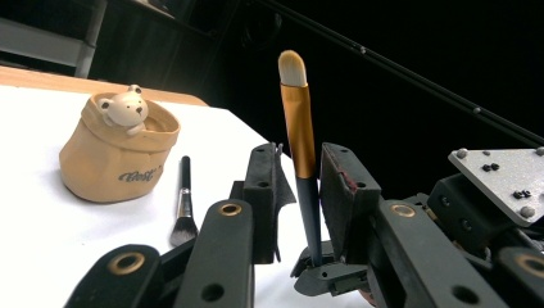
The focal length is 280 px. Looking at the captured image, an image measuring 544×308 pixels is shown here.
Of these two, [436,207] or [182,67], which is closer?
[436,207]

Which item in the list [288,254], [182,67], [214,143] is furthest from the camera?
[182,67]

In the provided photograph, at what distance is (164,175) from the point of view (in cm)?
32.1

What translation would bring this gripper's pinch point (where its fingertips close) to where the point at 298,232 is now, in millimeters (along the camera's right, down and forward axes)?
(24, 94, 246)

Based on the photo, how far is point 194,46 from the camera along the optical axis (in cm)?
141.2

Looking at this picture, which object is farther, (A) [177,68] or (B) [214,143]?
(A) [177,68]

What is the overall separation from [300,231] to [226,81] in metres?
1.07

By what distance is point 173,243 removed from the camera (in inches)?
9.39

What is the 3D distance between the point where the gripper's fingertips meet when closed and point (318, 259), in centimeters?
6.5

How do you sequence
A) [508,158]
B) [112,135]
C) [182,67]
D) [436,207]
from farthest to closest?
[182,67] > [112,135] > [436,207] > [508,158]

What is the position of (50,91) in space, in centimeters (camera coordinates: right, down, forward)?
(-28.1, -8.0, 35.0)

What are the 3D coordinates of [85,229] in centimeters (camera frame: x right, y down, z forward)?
(-14.4, 5.7, 21.2)

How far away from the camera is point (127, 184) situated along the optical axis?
0.783 ft

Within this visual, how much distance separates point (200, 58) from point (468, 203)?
1.41m

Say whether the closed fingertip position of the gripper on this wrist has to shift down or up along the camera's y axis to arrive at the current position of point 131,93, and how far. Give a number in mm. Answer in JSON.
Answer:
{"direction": "up", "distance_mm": 54}

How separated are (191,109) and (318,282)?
459mm

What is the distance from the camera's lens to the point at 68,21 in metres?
1.37

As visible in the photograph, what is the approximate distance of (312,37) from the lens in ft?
3.60

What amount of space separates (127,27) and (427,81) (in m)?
1.52

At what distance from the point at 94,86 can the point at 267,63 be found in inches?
32.55

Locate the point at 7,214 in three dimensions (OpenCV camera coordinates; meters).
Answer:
(-0.183, 0.042, 0.191)

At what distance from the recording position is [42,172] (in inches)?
9.33

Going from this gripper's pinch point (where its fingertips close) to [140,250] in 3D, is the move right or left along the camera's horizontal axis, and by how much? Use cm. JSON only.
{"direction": "left", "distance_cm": 3.7}

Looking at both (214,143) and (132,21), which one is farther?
(132,21)

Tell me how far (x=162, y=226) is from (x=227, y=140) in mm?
268

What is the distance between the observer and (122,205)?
25.1cm

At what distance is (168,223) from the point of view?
10.26 inches
